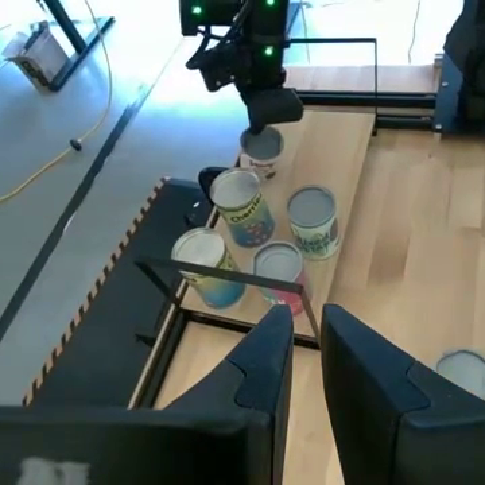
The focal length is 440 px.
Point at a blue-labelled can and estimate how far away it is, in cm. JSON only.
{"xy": [236, 193], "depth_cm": 57.3}
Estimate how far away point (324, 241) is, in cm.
56.6
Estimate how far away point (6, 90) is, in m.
2.781
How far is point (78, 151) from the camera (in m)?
2.292
